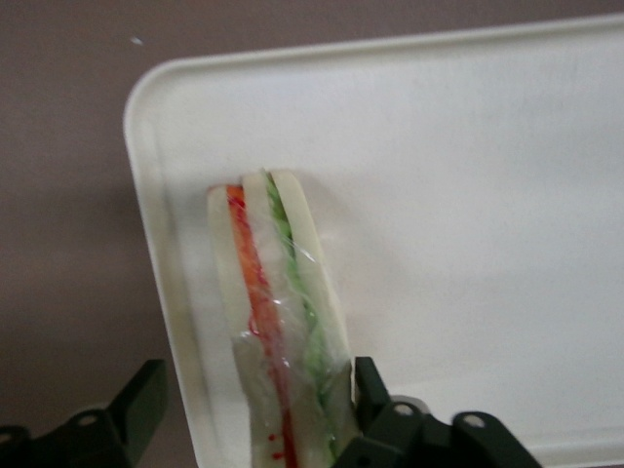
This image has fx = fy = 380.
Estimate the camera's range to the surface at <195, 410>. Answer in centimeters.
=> 24.5 cm
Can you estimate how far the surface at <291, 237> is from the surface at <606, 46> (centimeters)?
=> 19.2 cm
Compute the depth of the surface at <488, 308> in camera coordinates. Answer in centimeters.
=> 23.1 cm
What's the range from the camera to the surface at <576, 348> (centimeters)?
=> 23.9 cm
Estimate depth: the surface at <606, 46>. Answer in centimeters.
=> 19.6 cm
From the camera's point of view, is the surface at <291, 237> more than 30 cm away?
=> no
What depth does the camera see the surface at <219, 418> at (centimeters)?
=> 24.6 cm
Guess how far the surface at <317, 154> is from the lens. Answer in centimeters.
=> 20.6 cm
